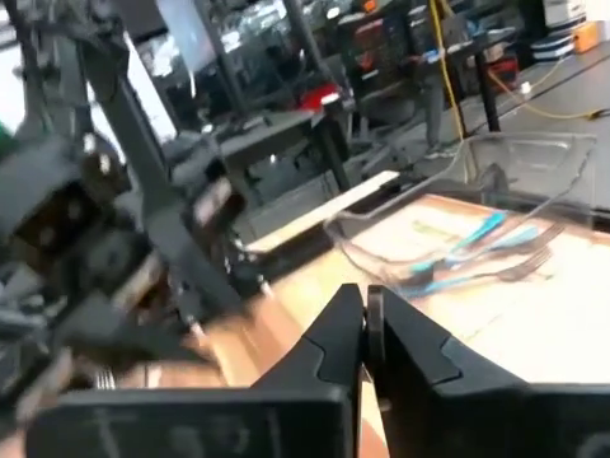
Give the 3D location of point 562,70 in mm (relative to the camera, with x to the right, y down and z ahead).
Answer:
(2606, -1604, 3993)

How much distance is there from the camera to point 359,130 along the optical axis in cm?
329.0

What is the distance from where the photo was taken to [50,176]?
22.0 cm

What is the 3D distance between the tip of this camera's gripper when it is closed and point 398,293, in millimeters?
366

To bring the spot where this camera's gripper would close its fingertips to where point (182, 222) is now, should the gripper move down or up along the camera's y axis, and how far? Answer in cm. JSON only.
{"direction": "up", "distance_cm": 2.3}

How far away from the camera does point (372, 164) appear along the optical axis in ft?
11.105

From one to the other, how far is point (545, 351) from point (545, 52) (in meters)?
5.079

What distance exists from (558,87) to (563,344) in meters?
4.268

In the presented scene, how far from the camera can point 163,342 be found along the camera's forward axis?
219 mm

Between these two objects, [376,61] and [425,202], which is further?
[376,61]

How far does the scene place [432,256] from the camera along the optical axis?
0.502m

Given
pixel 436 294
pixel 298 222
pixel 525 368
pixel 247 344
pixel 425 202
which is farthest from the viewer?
pixel 298 222

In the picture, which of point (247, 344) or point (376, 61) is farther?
point (376, 61)

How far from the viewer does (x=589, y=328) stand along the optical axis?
321 mm

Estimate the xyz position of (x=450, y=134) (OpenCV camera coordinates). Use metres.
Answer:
(1.167, -0.758, 3.232)

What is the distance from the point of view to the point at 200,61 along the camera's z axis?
1135mm

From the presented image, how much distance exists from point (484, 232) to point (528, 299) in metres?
0.140

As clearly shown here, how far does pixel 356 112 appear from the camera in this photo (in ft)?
7.663

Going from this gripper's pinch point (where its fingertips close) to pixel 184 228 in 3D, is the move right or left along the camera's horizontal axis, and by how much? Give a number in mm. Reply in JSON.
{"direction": "left", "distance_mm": 89}

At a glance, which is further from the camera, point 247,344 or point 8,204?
point 247,344

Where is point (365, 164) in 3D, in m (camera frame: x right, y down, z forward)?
(0.504, -0.531, 3.390)

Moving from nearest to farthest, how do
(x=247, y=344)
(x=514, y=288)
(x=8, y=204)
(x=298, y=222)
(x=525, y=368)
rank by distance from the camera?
(x=8, y=204), (x=525, y=368), (x=514, y=288), (x=247, y=344), (x=298, y=222)

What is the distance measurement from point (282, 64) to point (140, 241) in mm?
3116

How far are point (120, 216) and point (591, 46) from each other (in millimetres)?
5503

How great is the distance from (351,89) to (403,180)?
5.436ft

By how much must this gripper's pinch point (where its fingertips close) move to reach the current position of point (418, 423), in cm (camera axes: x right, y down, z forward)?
(0.1, 1.2, -4.6)

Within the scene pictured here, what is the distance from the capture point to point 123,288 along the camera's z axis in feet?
0.805
